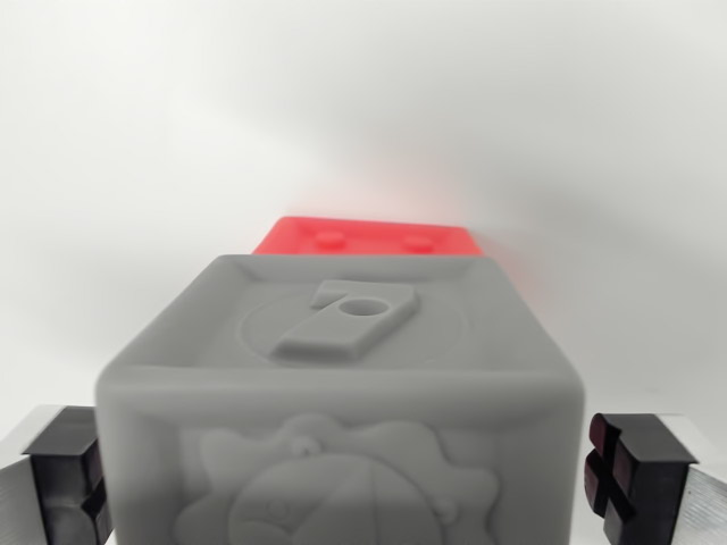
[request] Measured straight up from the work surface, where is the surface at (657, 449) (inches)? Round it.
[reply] 3
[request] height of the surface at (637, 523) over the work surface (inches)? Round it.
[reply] 3
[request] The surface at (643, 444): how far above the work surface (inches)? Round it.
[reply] 3
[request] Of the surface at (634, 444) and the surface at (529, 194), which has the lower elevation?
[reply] surface at (529, 194)
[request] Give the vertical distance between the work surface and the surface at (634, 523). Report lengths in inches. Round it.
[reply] 3
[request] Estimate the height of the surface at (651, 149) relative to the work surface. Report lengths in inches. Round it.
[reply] 0
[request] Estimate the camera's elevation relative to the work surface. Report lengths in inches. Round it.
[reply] 6
